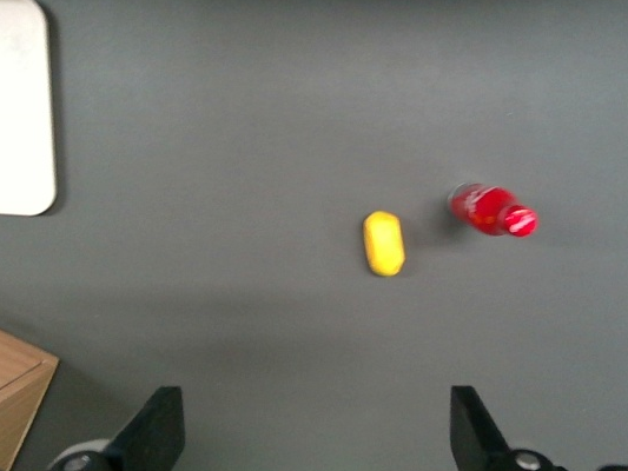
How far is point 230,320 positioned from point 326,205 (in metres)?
0.204

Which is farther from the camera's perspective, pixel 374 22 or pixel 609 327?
pixel 609 327

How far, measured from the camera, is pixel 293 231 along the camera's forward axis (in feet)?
1.948

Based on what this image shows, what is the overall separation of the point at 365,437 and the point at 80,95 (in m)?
0.590

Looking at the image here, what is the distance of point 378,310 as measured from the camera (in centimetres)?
60.4

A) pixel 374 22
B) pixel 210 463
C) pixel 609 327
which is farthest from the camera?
pixel 210 463

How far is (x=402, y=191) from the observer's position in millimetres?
577

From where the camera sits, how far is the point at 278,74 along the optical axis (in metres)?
0.563

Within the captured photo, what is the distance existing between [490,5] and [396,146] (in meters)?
0.202

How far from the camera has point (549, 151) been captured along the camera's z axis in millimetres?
557

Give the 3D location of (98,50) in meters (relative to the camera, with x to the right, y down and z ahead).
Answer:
(-0.264, -0.228, 0.571)

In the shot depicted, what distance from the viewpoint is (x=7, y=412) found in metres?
0.565

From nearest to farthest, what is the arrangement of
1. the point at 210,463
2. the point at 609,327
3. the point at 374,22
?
the point at 374,22 < the point at 609,327 < the point at 210,463

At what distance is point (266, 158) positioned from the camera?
58.1 cm

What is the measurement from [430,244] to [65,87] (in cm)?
50.1

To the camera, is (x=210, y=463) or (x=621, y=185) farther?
(x=210, y=463)

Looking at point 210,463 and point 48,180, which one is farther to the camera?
point 210,463

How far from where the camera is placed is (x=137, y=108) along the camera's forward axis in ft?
1.904

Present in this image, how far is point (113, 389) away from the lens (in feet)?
2.116

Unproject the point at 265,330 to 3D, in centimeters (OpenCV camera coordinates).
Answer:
(-6.5, 12.8, 61.8)

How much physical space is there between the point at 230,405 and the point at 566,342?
0.472 meters

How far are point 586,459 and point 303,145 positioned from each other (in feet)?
1.958

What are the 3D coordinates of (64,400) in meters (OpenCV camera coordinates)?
(-0.351, 0.233, 0.652)
